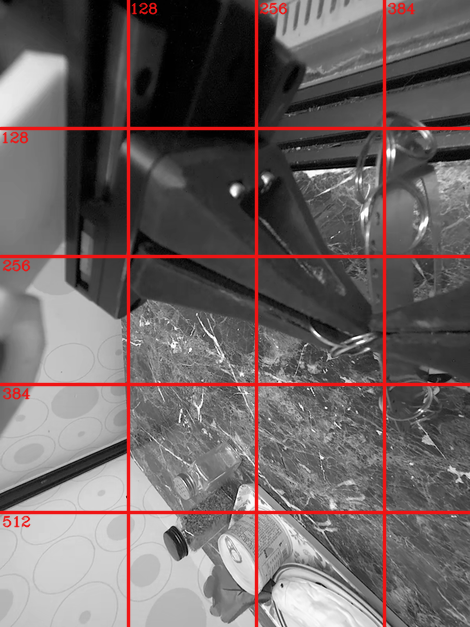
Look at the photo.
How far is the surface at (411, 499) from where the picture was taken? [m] The depth is 0.228 m.
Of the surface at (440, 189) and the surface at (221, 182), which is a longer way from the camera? The surface at (440, 189), it's more distant.
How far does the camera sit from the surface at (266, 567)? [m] Approximately 0.302 m.
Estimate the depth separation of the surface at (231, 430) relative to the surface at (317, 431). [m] The surface at (231, 430) is 0.106 m farther back.
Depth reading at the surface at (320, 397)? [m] 0.279 m from the camera.
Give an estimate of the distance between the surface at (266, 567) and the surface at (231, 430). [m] Somewhere around 0.170 m.
